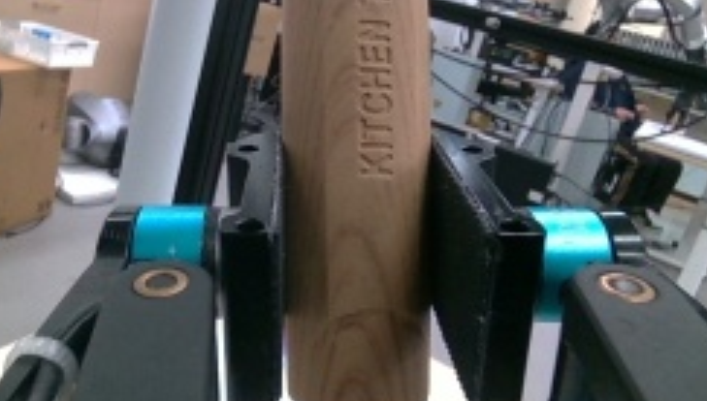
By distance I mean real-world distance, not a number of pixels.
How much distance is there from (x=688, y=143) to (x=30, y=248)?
275.9cm

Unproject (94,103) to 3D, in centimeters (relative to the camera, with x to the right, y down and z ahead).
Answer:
(-105.7, -39.6, 247.0)

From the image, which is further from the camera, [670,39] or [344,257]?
[670,39]

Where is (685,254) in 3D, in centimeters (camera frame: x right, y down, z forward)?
(170.6, 27.2, 345.7)

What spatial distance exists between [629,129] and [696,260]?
0.804m

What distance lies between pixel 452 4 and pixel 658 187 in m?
3.298

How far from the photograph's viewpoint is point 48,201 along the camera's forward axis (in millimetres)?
2027

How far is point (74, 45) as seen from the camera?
1.856 meters

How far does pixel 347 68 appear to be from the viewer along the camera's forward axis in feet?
0.264

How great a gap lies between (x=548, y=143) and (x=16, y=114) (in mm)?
2678

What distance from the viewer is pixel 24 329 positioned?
4.966ft

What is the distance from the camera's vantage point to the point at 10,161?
1798mm

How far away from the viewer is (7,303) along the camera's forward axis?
5.197 feet

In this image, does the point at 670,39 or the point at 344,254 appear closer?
the point at 344,254

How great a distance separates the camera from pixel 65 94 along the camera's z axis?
6.286 ft

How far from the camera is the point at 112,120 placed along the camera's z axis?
2447 millimetres

